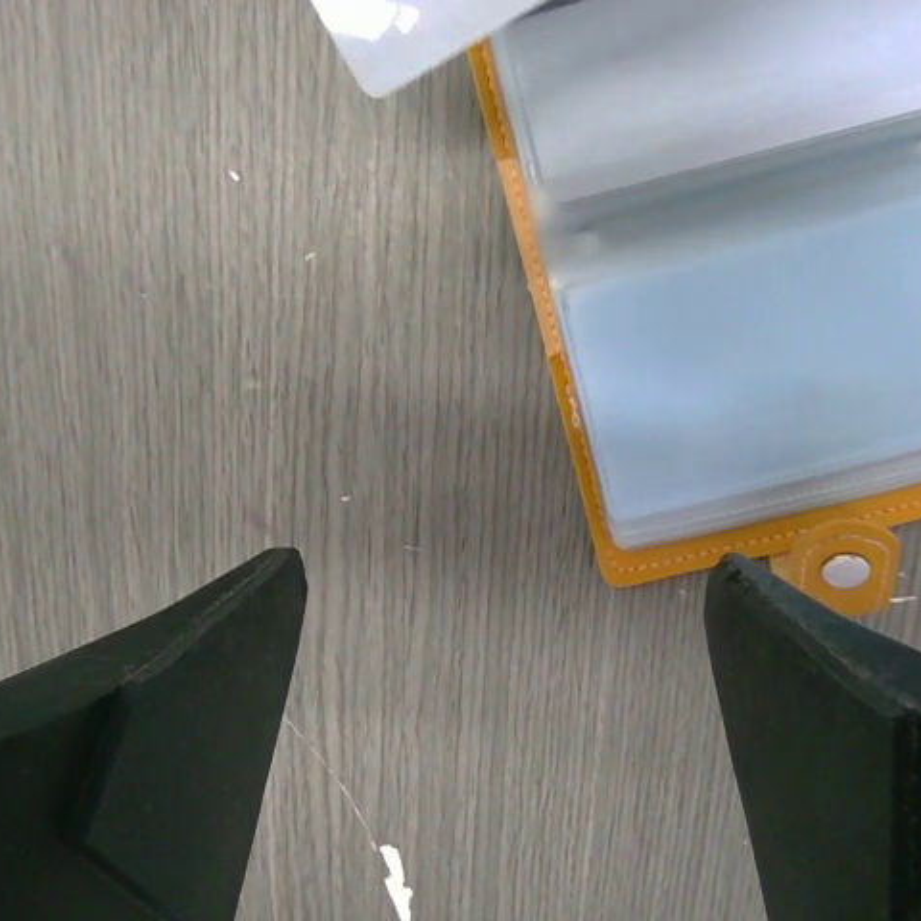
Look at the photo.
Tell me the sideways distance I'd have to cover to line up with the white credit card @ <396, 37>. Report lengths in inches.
Left by 0.5in.
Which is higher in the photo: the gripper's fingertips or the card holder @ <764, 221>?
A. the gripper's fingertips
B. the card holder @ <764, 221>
B
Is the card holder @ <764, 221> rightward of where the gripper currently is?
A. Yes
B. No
A
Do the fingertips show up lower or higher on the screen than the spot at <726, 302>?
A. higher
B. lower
B
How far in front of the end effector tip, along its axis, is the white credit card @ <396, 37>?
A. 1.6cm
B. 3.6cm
B
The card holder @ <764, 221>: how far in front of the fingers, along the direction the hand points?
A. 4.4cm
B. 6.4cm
B
